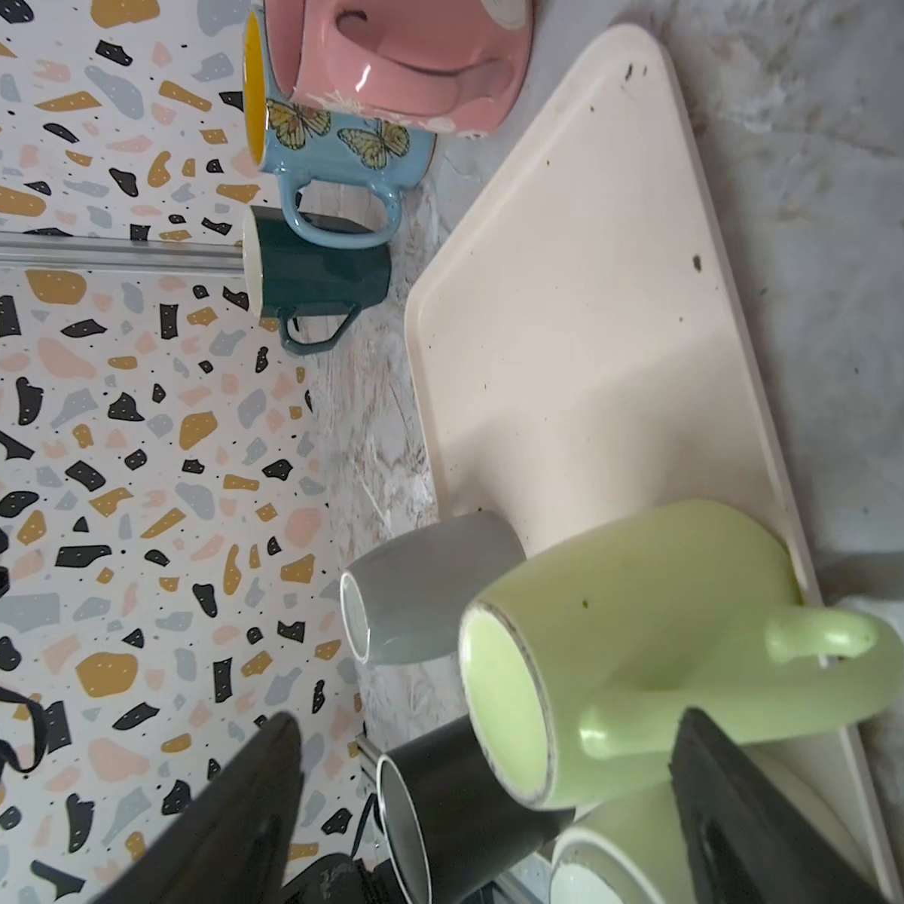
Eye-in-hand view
Query: If the pale green mug at 651,619 were put where the dark green cup is and the dark green cup where the pale green mug at 651,619 is, would the dark green cup be moving toward the camera?
Result: yes
Query: To hide the pale green mug at 651,619, which half of the photo should you cover, the left or right?
Result: right
Query: Under the rule 'ignore the pink mug at 440,83 unless it is the farther of it and the blue butterfly mug at 309,145 from the lens', is the pink mug at 440,83 ignored?
Result: yes
Query: From the camera's view, which side of the pink mug at 440,83 faces away from the dark green cup, right or left, so a sideways reach there won't hit the dark green cup?
Result: right
Query: With image rows numbered from the top starting at zero, is the row number of the dark green cup smaller than that of the pink mug at 440,83?
Result: no
Query: A curtain drawn across the picture starting from the left side would cover which first, the pale green mug at 651,619 or the dark green cup?
Result: the dark green cup
